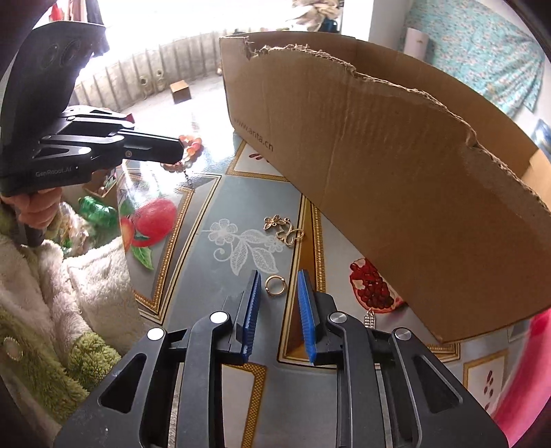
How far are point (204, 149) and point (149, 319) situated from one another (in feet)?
0.570

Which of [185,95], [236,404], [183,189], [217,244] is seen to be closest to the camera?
[236,404]

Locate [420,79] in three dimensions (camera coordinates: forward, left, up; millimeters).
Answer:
(177, -179, 189)

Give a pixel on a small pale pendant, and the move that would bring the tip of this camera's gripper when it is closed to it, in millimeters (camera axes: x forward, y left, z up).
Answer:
[369, 319], offset (-16, -53, -21)

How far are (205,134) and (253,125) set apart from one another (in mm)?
83

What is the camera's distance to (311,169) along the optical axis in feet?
0.454

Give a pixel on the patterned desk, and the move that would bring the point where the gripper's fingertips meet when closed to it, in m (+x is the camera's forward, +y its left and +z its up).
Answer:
(207, 207), offset (0.032, 0.060, 0.052)

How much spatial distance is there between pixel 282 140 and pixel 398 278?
126 mm

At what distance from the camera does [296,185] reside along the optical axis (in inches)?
6.68

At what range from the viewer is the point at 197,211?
6.26 inches

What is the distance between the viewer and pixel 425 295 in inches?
3.86

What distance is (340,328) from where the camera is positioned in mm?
72

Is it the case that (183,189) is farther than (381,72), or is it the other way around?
(381,72)

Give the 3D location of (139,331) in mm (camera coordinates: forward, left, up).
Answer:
(103, 93, -68)

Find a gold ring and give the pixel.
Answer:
(274, 285)

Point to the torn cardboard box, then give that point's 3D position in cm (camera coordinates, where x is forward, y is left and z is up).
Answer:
(379,165), at (8.8, -4.6, 2.8)

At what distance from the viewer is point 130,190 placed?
17.4 centimetres

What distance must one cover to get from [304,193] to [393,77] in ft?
0.757

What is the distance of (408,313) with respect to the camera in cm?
11.3

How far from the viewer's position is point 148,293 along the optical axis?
11.9cm

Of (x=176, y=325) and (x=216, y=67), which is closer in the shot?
(x=176, y=325)

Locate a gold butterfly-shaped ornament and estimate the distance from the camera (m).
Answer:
[284, 229], 0.150 m
